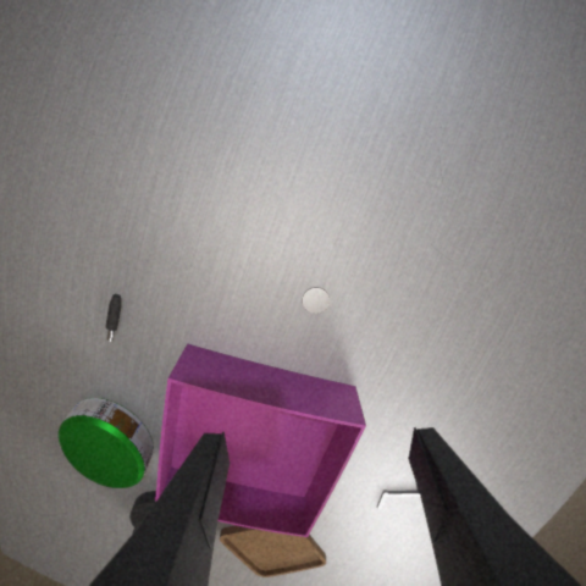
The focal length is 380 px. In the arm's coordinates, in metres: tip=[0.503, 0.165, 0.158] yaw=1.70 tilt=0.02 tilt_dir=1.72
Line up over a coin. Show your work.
Coin: at (315, 300)
Going straight down, the gripper lands at: (307, 308)
Error right in the picture ≈ 0.006 m
Error up in the picture ≈ 0.005 m
Picture right, in the arm's axes = (cos(yaw), sin(yaw)) = (cos(1.70), sin(1.70)) = (-0.129, 0.992)
Picture up, in the arm's axes = (-sin(yaw), cos(yaw)) = (-0.992, -0.129)
Move = error right · picture right + error up · picture up = 0.006 · (-0.129, 0.992) + 0.005 · (-0.992, -0.129) = (-0.006, 0.005) m
Target = tip + move = (0.503, 0.165) + (-0.006, 0.005) = (0.497, 0.170) m
Length of the move = √((-0.006)² + 0.005²) = 0.008 m
Lined up to begin with (within 0.02 m)? 0.008 < 0.02, so yes
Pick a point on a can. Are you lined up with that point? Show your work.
Can: at (106, 443)
Going straight down, the gripper lands at: (307, 308)
Error right in the picture ≈ -0.165 m
Error up in the picture ≈ -0.104 m
Picture right, in the arm's axes = (cos(yaw), sin(yaw)) = (cos(1.70), sin(1.70)) = (-0.129, 0.992)
Picture up, in the arm's axes = (-sin(yaw), cos(yaw)) = (-0.992, -0.129)
Move = error right · picture right + error up · picture up = -0.165 · (-0.129, 0.992) + (-0.104) · (-0.992, -0.129) = (0.124, -0.150) m
Target = tip + move = (0.503, 0.165) + (0.124, -0.150) = (0.627, 0.015) m
Length of the move = √(0.124² + (-0.150)²) = 0.195 m
Lined up (within 0.02 m)? 0.195 ≥ 0.02, so no
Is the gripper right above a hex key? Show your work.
Hex key: at (394, 493)
Going straight down, the gripper lands at: (307, 308)
Error right in the picture ≈ 0.083 m
Error up in the picture ≈ -0.196 m
Picture right, in the arm's axes = (cos(yaw), sin(yaw)) = (cos(1.70), sin(1.70)) = (-0.129, 0.992)
Picture up, in the arm's axes = (-sin(yaw), cos(yaw)) = (-0.992, -0.129)
Move = error right · picture right + error up · picture up = 0.083 · (-0.129, 0.992) + (-0.196) · (-0.992, -0.129) = (0.184, 0.108) m
Target = tip + move = (0.503, 0.165) + (0.184, 0.108) = (0.687, 0.273) m
Length of the move = √(0.184² + 0.108²) = 0.213 m
Lined up (within 0.02 m)? 0.213 ≥ 0.02, so no
